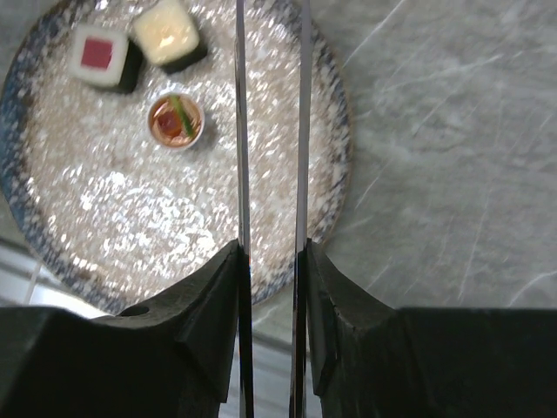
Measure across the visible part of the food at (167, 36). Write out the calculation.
Physical size ≈ 4.1 cm
Edges: (143, 50), (193, 22)
Size in pixels = √((193 − 143)² + (50 − 22)²) = 57 px
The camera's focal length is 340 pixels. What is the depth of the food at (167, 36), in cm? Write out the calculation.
Depth = focal length × physical size ÷ size in pixels = 340 × 4.1 ÷ 57 = 24.5 cm
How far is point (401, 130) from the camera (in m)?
0.26
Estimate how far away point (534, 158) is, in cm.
25.7
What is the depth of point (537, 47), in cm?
25.4
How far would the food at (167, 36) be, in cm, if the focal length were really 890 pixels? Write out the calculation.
Depth = focal length × physical size ÷ size in pixels = 890 × 4.1 ÷ 57 = 64.0 cm
